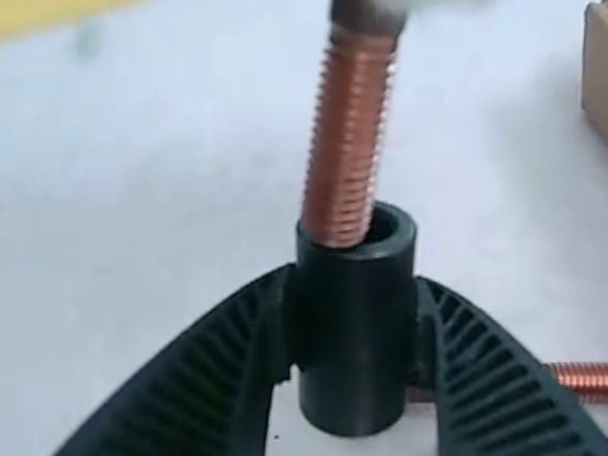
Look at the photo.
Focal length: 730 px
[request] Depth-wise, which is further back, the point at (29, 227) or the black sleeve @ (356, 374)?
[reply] The point at (29, 227), by depth.
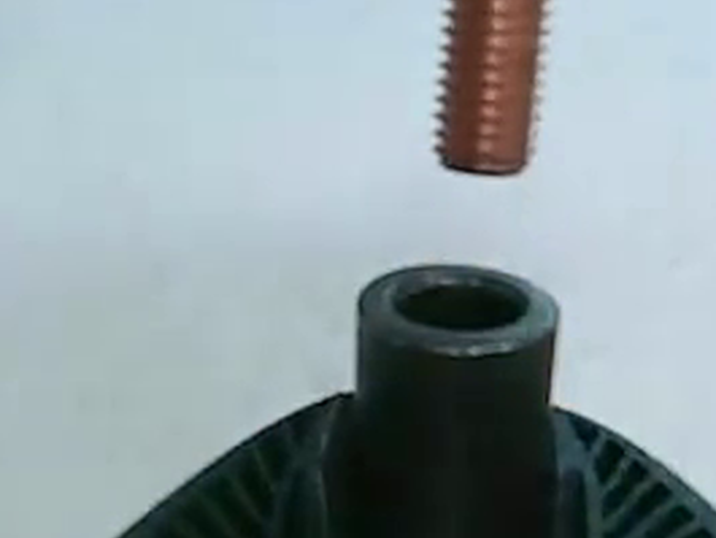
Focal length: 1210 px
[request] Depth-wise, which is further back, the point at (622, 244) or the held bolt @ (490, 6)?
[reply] The point at (622, 244), by depth.
